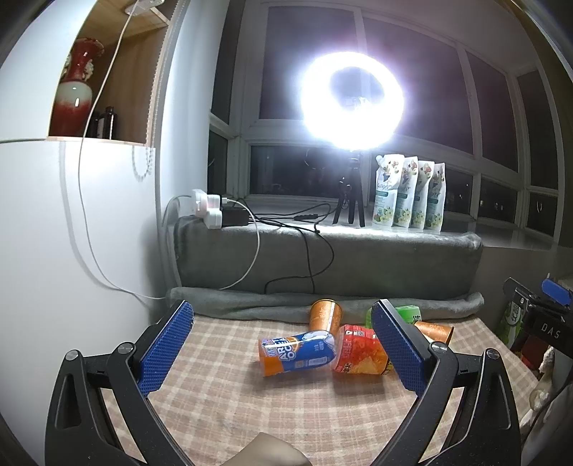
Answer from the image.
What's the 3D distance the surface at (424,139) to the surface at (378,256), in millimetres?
About 1108mm, straight-line.

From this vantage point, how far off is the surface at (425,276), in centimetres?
Its depth is about 47.0cm.

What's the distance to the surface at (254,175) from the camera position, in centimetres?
Maybe 124.9cm.

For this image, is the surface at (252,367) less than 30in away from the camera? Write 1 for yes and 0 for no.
1

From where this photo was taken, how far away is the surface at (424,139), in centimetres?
Close to 106.7cm.

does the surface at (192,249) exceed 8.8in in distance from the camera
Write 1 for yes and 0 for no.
1

